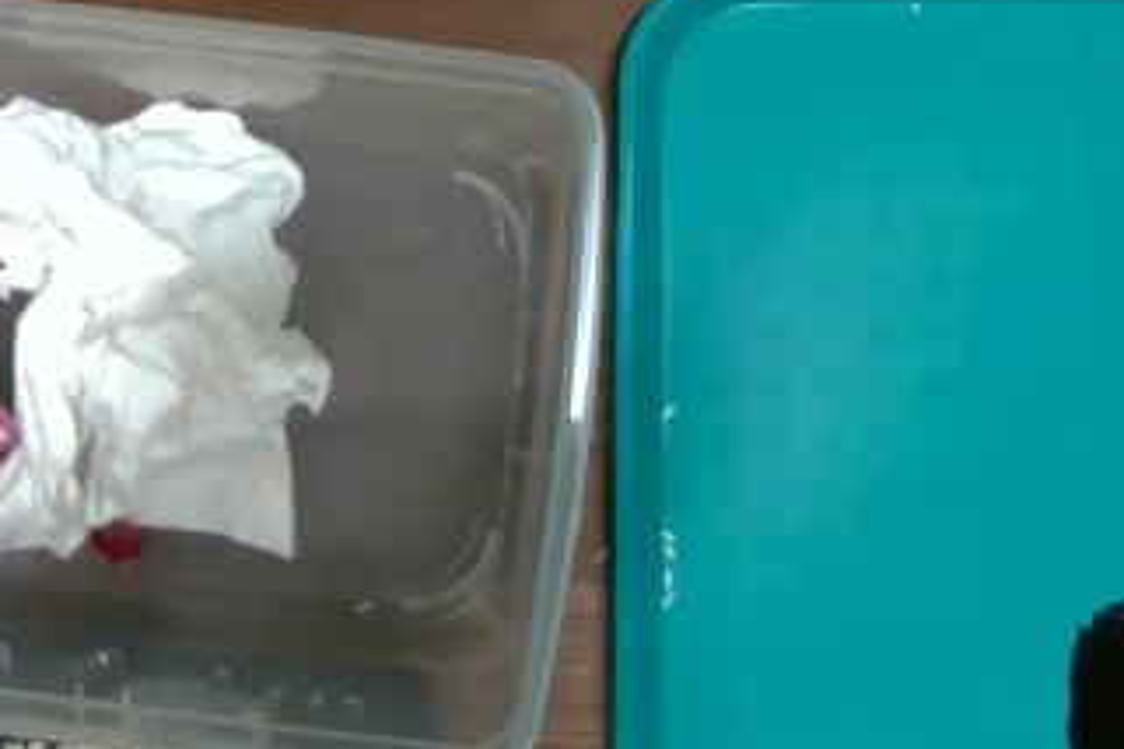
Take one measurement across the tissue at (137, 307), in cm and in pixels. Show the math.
Actual size ~ 12.7 cm
Edges: (123, 123), (154, 527)
Size in the image = sqrt((154 - 123)**2 + (527 - 123)**2) = 405 px
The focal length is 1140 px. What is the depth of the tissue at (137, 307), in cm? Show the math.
Distance = focal length * actual size / size in the image = 1140 * 12.7 / 405 = 35.7 cm
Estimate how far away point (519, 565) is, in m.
0.376
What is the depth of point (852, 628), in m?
0.374
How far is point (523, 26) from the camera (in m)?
0.401
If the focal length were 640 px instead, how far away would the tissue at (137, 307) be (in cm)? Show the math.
Distance = focal length * actual size / size in the image = 640 * 12.7 / 405 = 20.1 cm
